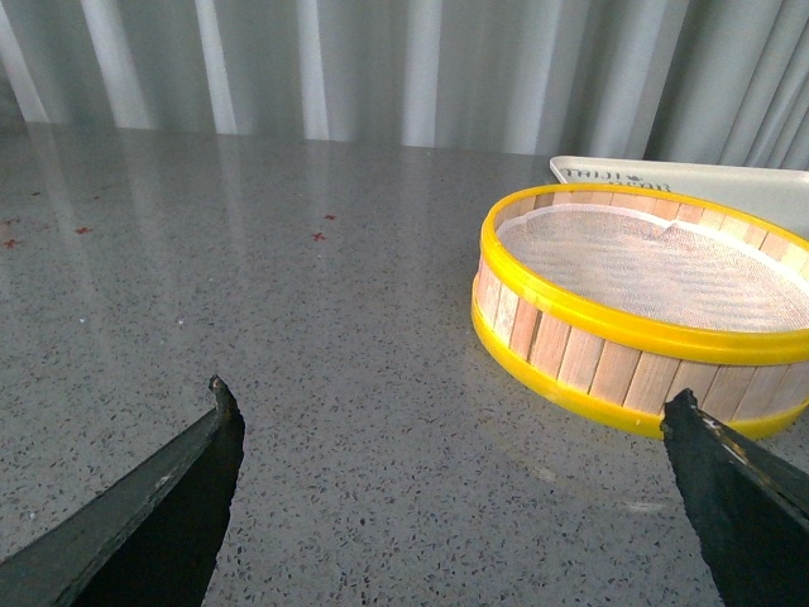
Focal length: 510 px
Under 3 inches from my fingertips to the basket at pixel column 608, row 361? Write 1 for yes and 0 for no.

0

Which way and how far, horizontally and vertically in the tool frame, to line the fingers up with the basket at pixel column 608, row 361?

3.7 inches to the right; 3.1 inches down

